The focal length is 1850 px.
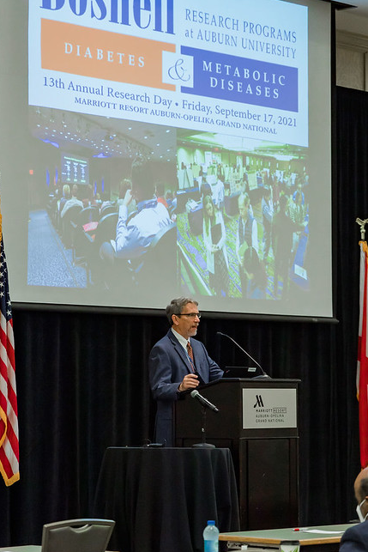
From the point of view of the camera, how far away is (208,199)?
549 inches

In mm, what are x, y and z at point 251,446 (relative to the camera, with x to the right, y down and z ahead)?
(392, 988, 10734)

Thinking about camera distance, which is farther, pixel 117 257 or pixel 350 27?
pixel 350 27

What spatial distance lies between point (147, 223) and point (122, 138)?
25.2 inches

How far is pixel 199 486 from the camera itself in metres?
9.92

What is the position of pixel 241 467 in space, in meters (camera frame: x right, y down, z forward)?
(0.33, 1.09, 10.59)

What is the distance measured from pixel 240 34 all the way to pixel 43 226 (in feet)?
9.38

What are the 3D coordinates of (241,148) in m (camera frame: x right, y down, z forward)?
(0.44, -0.98, 14.30)

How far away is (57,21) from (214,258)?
231 cm

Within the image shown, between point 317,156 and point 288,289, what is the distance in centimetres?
123

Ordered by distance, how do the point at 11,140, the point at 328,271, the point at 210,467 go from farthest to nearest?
the point at 328,271 → the point at 11,140 → the point at 210,467

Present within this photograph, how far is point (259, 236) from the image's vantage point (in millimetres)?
14420

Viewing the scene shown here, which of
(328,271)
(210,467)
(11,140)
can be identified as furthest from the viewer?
(328,271)

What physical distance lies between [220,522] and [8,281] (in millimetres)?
2644

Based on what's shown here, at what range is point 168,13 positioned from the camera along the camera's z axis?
44.8 ft

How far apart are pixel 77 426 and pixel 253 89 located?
319 centimetres

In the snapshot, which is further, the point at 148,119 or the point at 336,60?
the point at 336,60

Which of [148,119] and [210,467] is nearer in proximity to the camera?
[210,467]

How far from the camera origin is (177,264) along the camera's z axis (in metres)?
13.5

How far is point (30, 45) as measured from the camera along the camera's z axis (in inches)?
487

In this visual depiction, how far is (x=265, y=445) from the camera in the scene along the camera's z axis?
429 inches

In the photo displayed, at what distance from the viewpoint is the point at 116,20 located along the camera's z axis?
516 inches

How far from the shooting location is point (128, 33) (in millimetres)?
13231
